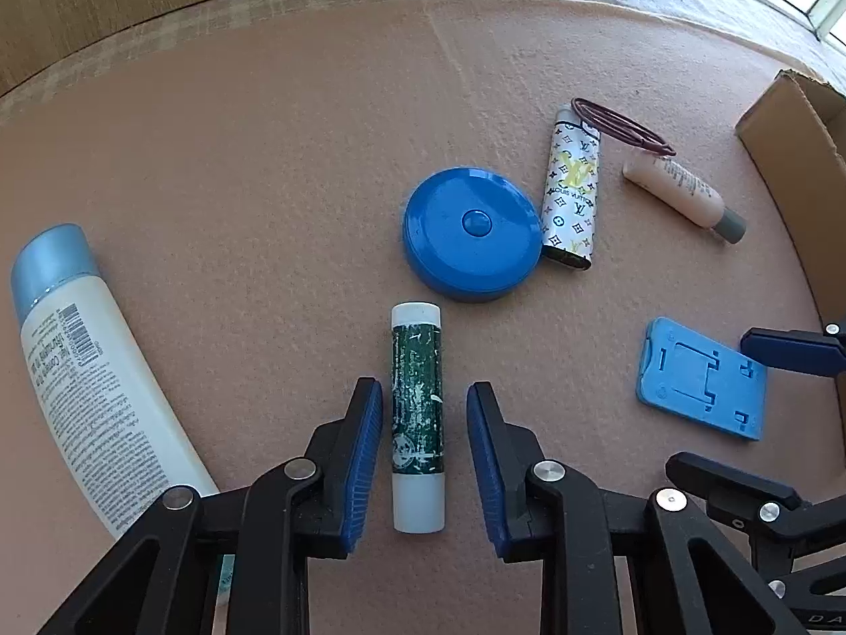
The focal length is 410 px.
[request] Suppose a life-size photo of the white cap near <415, 495> is scaled to the real-world size of the blue cap near <472, 230>. Does it get reduced? Format: JSON
[reply] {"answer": "no"}
[request] Suppose a life-size photo of the blue cap near <472, 230> is scaled to the real-world size of the white cap near <415, 495>. Does it get enlarged? Format: JSON
[reply] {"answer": "no"}
[request] Is it true or false that the white cap near <415, 495> lies on the side of the patterned lighter opposite the left? Format: JSON
[reply] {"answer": "false"}
[request] Moving the center of a region of interest from the white cap near <415, 495> over to the patterned lighter, is the horizontal move to the left or right? Format: JSON
[reply] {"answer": "right"}
[request] Reading the image from its top edge downward, does the patterned lighter come after the white cap near <415, 495>? Format: JSON
[reply] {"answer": "no"}
